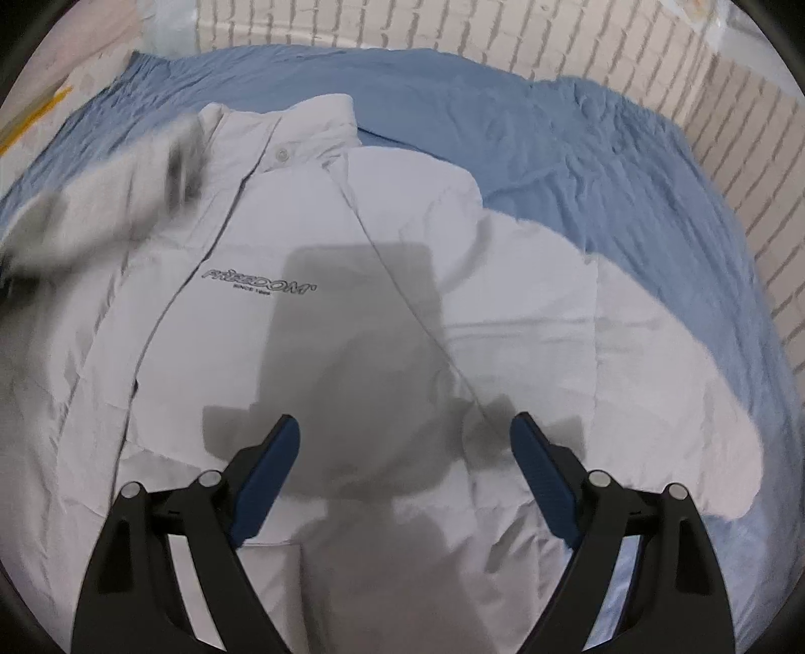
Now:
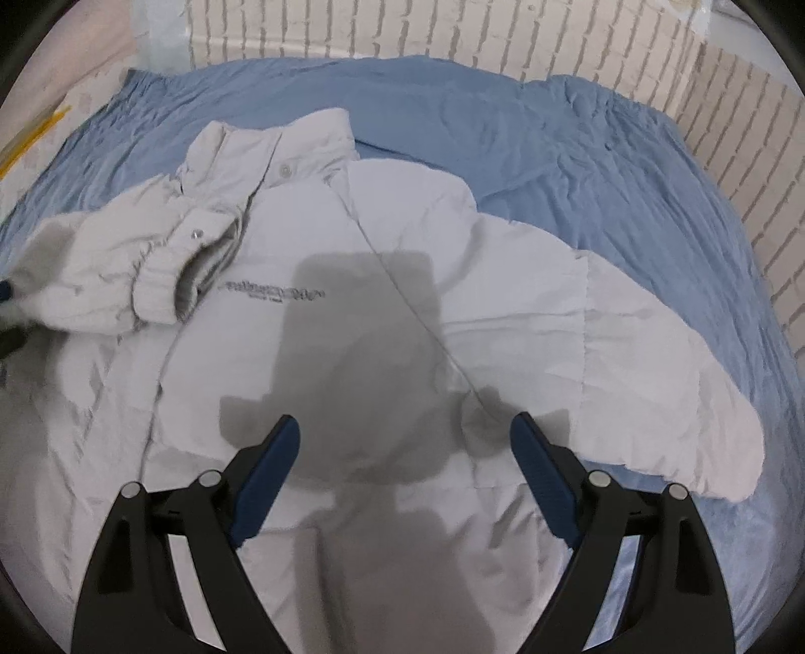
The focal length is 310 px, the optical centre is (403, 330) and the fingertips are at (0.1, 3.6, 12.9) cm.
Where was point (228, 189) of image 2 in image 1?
[220, 172]
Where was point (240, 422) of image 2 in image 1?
[223, 429]
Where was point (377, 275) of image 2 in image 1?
[375, 271]
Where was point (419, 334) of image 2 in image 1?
[419, 337]
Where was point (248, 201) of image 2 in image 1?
[241, 185]
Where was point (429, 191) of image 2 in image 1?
[434, 184]
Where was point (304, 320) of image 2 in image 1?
[295, 315]
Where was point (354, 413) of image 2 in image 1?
[347, 422]
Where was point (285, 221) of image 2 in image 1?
[279, 207]
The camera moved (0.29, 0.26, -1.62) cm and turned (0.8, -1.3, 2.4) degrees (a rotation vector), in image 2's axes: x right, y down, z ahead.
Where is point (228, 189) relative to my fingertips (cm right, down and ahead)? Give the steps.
Same point in image 1: (220, 172)
Lens distortion: too large to triangulate
Estimated depth ≈ 21.3 cm
Right of the camera ≈ -15.0 cm
Down from the camera ≈ -12.0 cm
Offset = (right, down, depth) − fingertips = (-15.0, -12.0, 21.3) − (0.1, 3.6, 12.9) = (-15.1, -15.6, 8.4) cm
Would closing now pinch that exact spot? no
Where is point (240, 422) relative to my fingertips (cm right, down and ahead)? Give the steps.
Same point in image 1: (223, 429)
Lens distortion: too large to triangulate
Estimated depth ≈ 13.5 cm
Right of the camera ≈ -8.2 cm
Down from the camera ≈ 4.6 cm
Offset = (right, down, depth) − fingertips = (-8.2, 4.6, 13.5) − (0.1, 3.6, 12.9) = (-8.3, 1.0, 0.6) cm
Would closing now pinch that exact spot? no
